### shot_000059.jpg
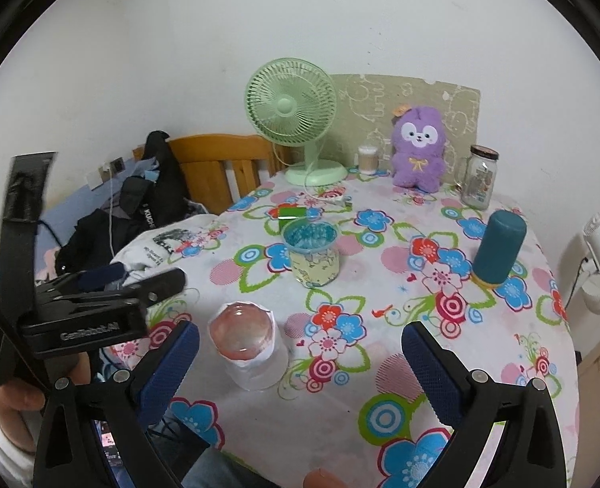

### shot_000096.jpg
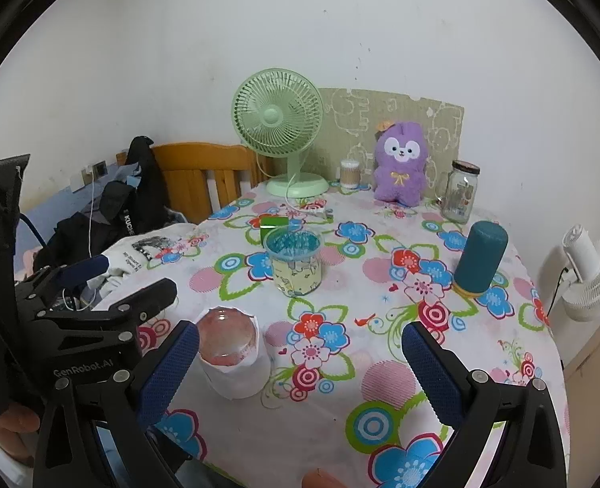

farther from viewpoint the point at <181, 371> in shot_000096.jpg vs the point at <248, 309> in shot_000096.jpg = The point at <248, 309> in shot_000096.jpg
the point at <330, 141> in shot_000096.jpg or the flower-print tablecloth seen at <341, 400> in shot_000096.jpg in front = The flower-print tablecloth seen at <341, 400> in shot_000096.jpg
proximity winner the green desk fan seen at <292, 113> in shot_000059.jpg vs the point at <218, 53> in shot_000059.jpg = The green desk fan seen at <292, 113> in shot_000059.jpg
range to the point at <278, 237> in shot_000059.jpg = 43.8 cm
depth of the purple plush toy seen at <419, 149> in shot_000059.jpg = 50.2 cm
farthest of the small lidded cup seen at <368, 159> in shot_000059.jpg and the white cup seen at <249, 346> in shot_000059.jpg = The small lidded cup
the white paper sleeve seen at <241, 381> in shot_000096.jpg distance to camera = 18.4 cm
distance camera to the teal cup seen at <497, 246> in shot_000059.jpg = 24.8 cm
